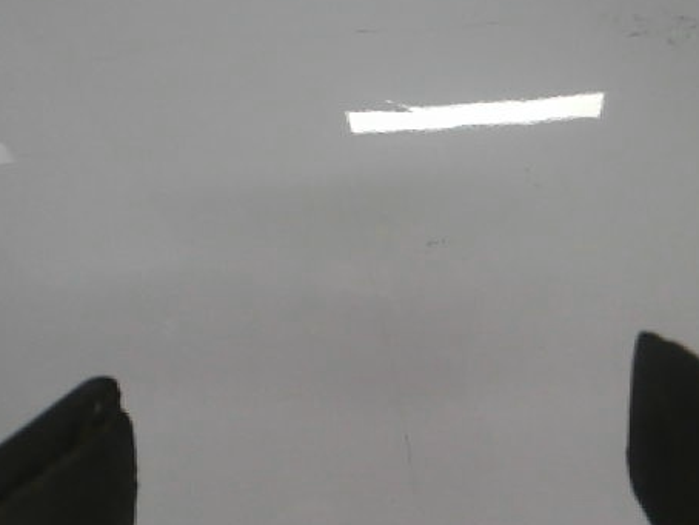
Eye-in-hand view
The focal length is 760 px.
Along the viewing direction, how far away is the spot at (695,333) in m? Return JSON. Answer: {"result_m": 0.348}
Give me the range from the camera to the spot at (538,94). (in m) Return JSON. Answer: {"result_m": 0.338}
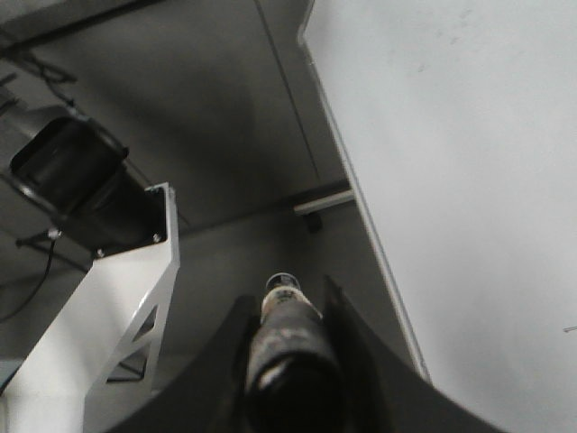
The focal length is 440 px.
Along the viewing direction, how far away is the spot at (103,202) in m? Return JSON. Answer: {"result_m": 0.440}
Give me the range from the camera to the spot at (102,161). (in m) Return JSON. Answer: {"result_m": 0.418}
